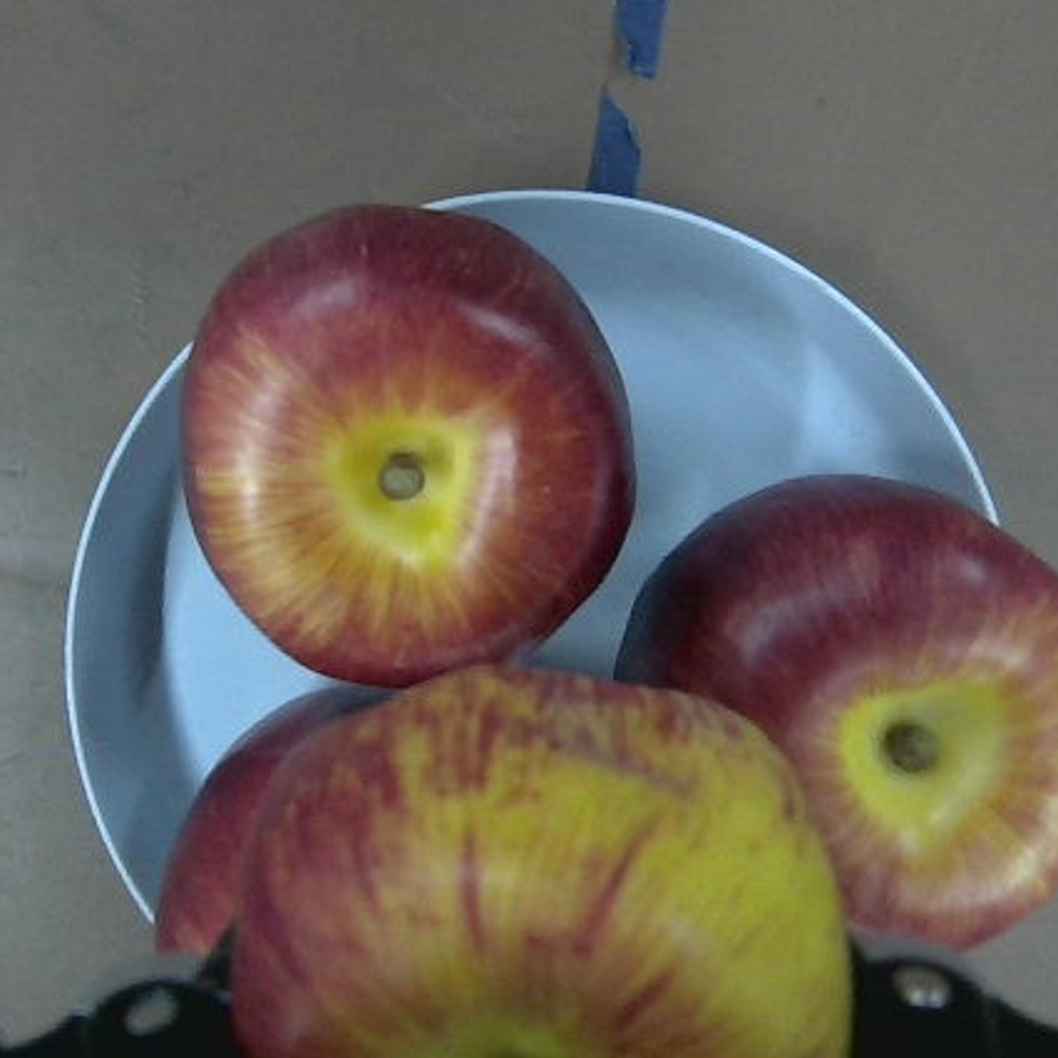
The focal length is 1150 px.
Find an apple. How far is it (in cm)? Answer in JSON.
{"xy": [542, 885], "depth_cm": 10.6}
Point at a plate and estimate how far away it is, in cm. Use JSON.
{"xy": [753, 376], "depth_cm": 22.6}
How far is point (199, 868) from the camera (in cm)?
18.8
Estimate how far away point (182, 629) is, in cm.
23.8
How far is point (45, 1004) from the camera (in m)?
0.252
